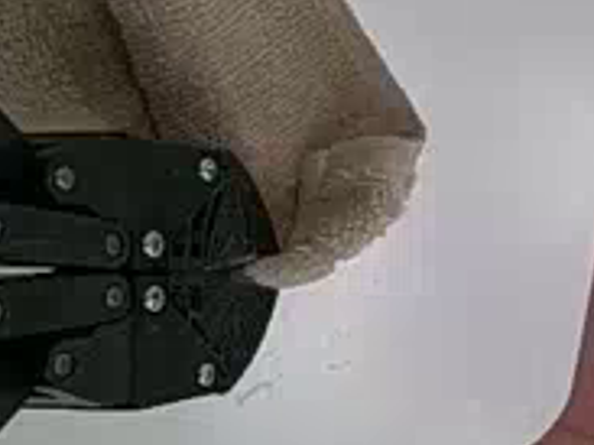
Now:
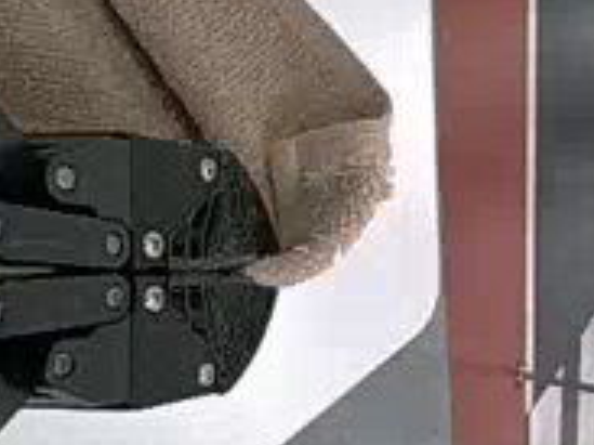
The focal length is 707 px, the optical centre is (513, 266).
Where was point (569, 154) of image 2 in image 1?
out of view
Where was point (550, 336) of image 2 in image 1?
out of view
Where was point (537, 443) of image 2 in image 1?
out of view
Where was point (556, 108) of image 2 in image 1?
out of view
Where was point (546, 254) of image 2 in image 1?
out of view
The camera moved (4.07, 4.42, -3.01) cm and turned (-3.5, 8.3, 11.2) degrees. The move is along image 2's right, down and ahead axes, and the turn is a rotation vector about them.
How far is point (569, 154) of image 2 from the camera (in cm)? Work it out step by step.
Match in image 1: out of view, so can't triangulate
Depth: about 383.6 cm
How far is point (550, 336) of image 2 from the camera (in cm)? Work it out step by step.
Match in image 1: out of view, so can't triangulate
Depth: about 393.2 cm
